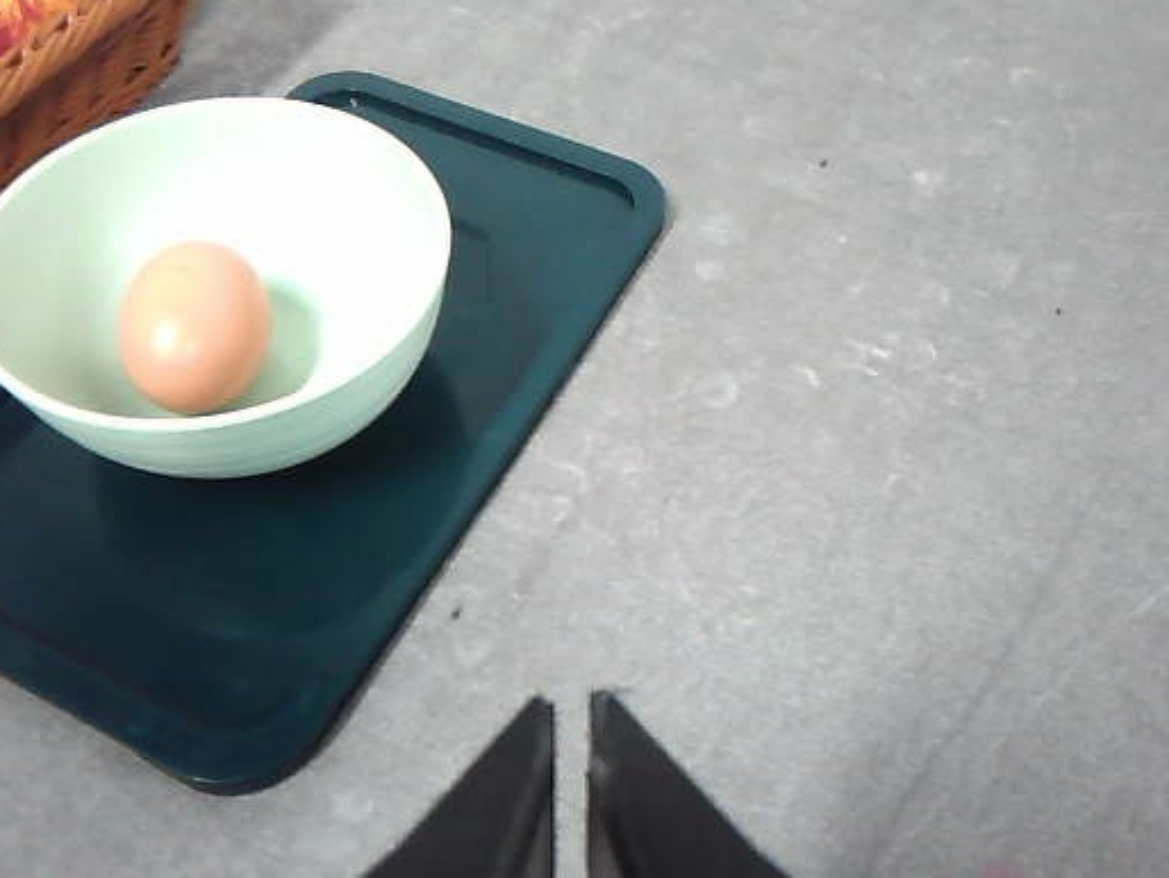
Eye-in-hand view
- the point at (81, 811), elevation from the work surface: 0 mm.
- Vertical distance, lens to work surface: 267 mm.
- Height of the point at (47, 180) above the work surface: 61 mm.
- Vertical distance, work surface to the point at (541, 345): 0 mm.
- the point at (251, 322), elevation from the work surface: 39 mm.
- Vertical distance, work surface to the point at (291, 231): 28 mm.
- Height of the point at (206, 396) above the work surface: 30 mm.
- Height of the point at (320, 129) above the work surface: 56 mm.
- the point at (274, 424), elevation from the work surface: 53 mm.
